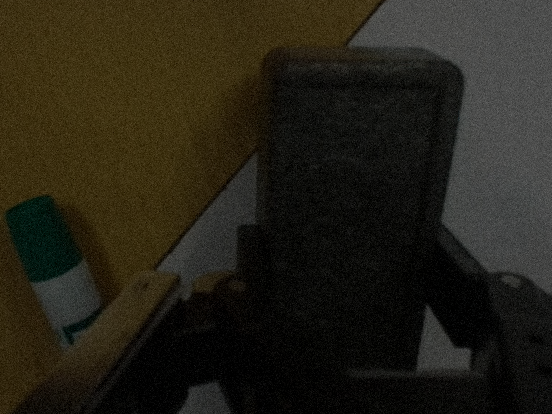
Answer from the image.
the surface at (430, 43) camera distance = 17.5 centimeters
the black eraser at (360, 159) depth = 14.3 centimeters
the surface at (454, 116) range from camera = 14.1 centimeters
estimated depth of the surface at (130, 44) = 16.5 centimeters
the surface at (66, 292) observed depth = 17.1 centimeters
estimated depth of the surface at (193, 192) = 18.2 centimeters
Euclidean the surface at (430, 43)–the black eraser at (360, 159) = 5.9 centimeters
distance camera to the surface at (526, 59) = 18.0 centimeters
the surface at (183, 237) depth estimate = 18.7 centimeters
